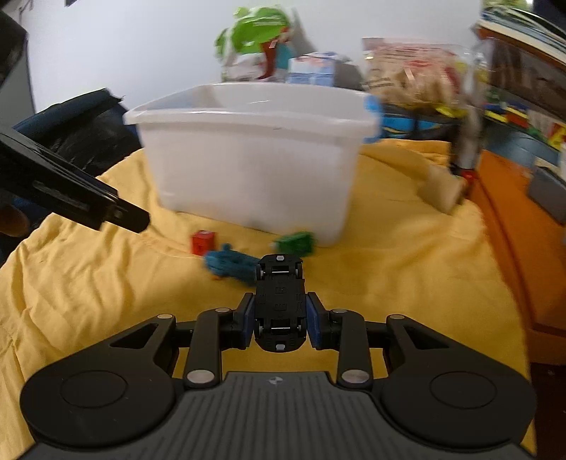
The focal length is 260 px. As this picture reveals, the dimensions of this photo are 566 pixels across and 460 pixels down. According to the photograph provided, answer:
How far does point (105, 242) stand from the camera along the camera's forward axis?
0.268 metres

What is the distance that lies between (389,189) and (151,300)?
0.350m

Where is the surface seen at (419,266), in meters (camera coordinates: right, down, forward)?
(0.138, 0.029, 0.237)

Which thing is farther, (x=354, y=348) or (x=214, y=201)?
(x=214, y=201)

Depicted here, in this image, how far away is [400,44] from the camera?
1.589 feet

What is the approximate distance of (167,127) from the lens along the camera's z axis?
23.5 cm

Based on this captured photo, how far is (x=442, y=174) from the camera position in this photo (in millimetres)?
328

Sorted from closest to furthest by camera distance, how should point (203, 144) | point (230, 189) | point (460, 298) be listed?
point (460, 298) → point (203, 144) → point (230, 189)

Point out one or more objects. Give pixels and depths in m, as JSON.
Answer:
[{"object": "black toy car", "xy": [279, 301], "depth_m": 0.133}, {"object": "teal toy", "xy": [230, 264], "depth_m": 0.235}]

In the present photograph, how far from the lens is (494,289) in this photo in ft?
0.631

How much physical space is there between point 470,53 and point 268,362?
0.791 m

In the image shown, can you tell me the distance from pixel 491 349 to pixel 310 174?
8.72 inches

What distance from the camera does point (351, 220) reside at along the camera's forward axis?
31.4 centimetres

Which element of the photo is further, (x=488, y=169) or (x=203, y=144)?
(x=488, y=169)

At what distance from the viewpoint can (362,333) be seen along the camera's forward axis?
78mm

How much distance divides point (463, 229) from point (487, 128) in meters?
0.399

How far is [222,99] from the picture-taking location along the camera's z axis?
366mm

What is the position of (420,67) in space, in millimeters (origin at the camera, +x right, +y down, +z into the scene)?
(280, -339, 392)
